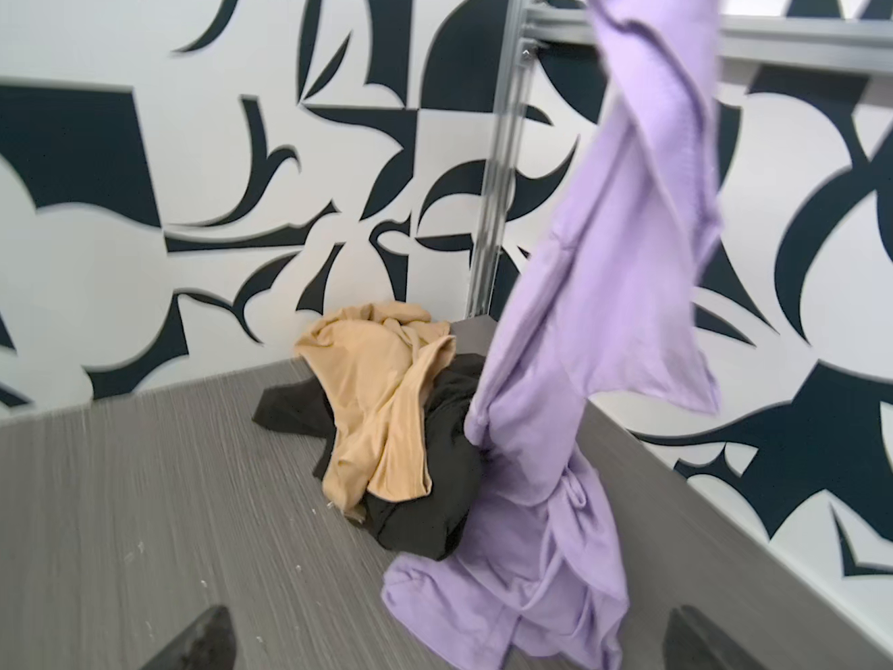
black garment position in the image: (424, 512)
